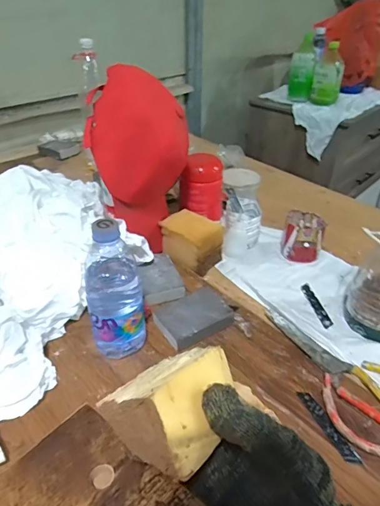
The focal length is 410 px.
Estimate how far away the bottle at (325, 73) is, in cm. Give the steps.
Opposite edges: (334, 41), (322, 105)
Real size ≈ 21.5 cm
Apparent size = √((334 − 322)² + (105 − 41)²) = 65 px
Depth = focal length × real size ÷ apparent size = 410 × 21.5 ÷ 65 = 135.6 cm
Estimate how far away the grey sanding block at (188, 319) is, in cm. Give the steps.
Opposite edges: (162, 333), (223, 299)
Real size ≈ 10.3 cm
Apparent size = √((223 − 162)² + (333 − 299)²) = 70 px
Depth = focal length × real size ÷ apparent size = 410 × 10.3 ÷ 70 = 60.3 cm
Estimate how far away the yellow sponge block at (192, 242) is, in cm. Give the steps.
Opposite edges: (191, 211), (192, 271)
Real size ≈ 10.3 cm
Apparent size = √((192 − 191)² + (271 − 211)²) = 60 px
Depth = focal length × real size ÷ apparent size = 410 × 10.3 ÷ 60 = 70.4 cm
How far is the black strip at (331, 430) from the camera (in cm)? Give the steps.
Opposite edges: (301, 392), (357, 464)
Real size ≈ 10.6 cm
Apparent size = √((357 − 301)² + (464 − 392)²) = 91 px
Depth = focal length × real size ÷ apparent size = 410 × 10.6 ÷ 91 = 47.8 cm
